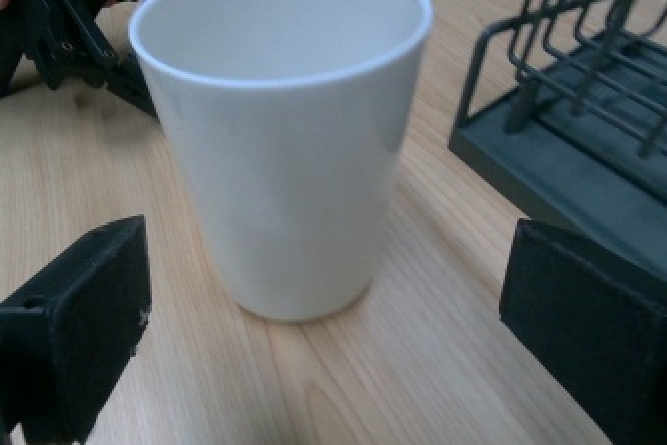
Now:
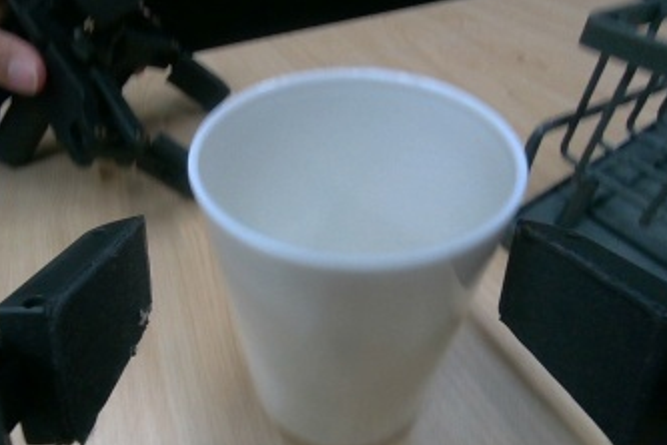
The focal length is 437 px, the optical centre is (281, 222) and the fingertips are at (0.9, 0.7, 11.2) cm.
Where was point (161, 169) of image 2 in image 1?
[131, 90]
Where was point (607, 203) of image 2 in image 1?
[553, 108]
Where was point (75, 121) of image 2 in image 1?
[41, 36]
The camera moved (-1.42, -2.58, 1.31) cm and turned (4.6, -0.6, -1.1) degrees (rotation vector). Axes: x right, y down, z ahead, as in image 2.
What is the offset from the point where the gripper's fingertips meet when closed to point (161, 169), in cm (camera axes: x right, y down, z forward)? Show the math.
Same point in image 1: (131, 90)
Lens distortion: small
Corrected for the turn = (131, 90) rotated by (-4.6, 0.6, 1.1) degrees = (141, 125)
Parallax in y = 125 - 169 = -44 px
Pixels from centre = 125 - 222 = -97 px
Depth = (focal length * move down - pixels from centre * move ahead) / parallax = (437 * (-2.58) - (-97) * 1.31) / (-44) = (-1127.46 - (-127.07)) / (-44) = -1000.39 / (-44) = 22.7 cm
Right of the camera = (x - centre x) * depth / focal length = (161 - 281) * 22.7 / 437 = -6.2 cm
Down from the camera = (y - centre y) * depth / focal length = (169 - 222) * 22.7 / 437 = -2.8 cm
From the fingertips = (right, down, depth) - fingertips = (-6.2, -2.8, 22.7) - (0.9, 0.7, 11.2) = (-7.1, -3.5, 11.5) cm
Would closing now pinch that exact spot? no
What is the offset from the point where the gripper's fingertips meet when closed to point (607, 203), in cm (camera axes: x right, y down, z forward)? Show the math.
Same point in image 1: (553, 108)
Lens distortion: small
Corrected for the turn = (553, 108) rotated by (-4.6, 0.6, 1.1) degrees = (556, 149)
Parallax in y = 149 - 203 = -54 px
Pixels from centre = 149 - 222 = -73 px
Depth = (focal length * move down - pixels from centre * move ahead) / parallax = (437 * (-2.58) - (-73) * 1.31) / (-54) = (-1127.46 - (-95.63)) / (-54) = -1031.83 / (-54) = 19.1 cm
Right of the camera ≈ 14.4 cm
Down from the camera ≈ -0.8 cm
From the fingertips = (right, down, depth) - fingertips = (14.4, -0.8, 19.1) - (0.9, 0.7, 11.2) = (13.5, -1.5, 7.9) cm
Would closing now pinch that exact spot? no
